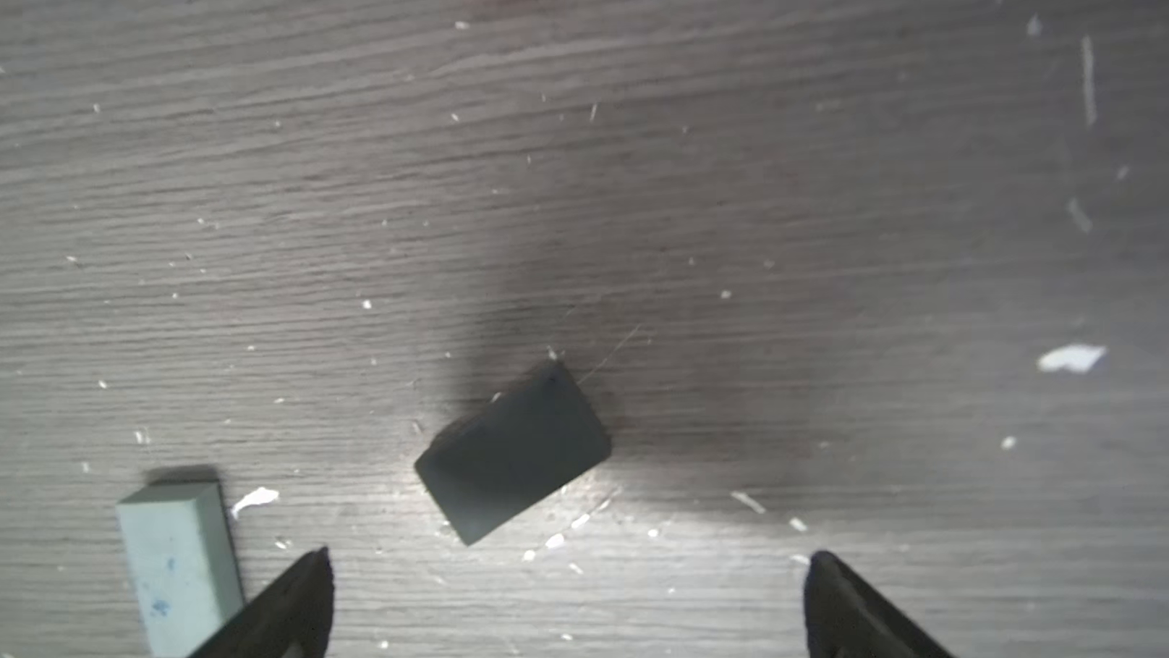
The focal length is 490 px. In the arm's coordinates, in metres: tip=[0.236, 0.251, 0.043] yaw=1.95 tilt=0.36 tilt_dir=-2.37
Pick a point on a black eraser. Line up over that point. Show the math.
Black eraser: pixel (507, 454)
Where the gripper would land: (599, 489)
Error right in the picture ~ -0.021 m
Error up in the picture ~ 0.013 m
Picture right, in the arm's axes = (cos(yaw), sin(yaw)) = (cos(1.95), sin(1.95)) = (-0.370, 0.929)
Picture up, in the arm's axes = (-sin(yaw), cos(yaw)) = (-0.929, -0.370)
Move = error right * picture right + error up * picture up = -0.021 * (-0.370, 0.929) + 0.013 * (-0.929, -0.370) = (-0.004, -0.024) m
Target = tip + move = (0.236, 0.251) + (-0.004, -0.024) = (0.232, 0.227) m
Length of the move = sqrt((-0.004)**2 + (-0.024)**2) = 0.024 m
Lined up before moving (within 0.02 m)? 0.024 >= 0.02, so no
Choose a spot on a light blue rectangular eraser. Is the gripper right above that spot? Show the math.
Light blue rectangular eraser: pixel (184, 575)
Where the gripper would land: (599, 489)
Error right in the picture ~ -0.111 m
Error up in the picture ~ -0.026 m
Picture right, in the arm's axes = (cos(yaw), sin(yaw)) = (cos(1.95), sin(1.95)) = (-0.370, 0.929)
Picture up, in the arm's axes = (-sin(yaw), cos(yaw)) = (-0.929, -0.370)
Move = error right * picture right + error up * picture up = -0.111 * (-0.370, 0.929) + (-0.026) * (-0.929, -0.370) = (0.065, -0.093) m
Target = tip + move = (0.236, 0.251) + (0.065, -0.093) = (0.301, 0.158) m
Length of the move = sqrt(0.065**2 + (-0.093)**2) = 0.113 m
Lined up (within 0.02 m)? 0.113 >= 0.02, so no
